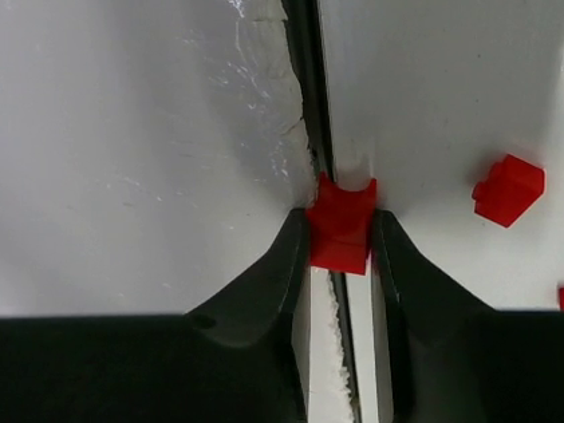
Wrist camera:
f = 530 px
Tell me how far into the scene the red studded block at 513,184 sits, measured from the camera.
0.123m
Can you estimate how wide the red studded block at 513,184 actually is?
0.013m
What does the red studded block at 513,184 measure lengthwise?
0.018m
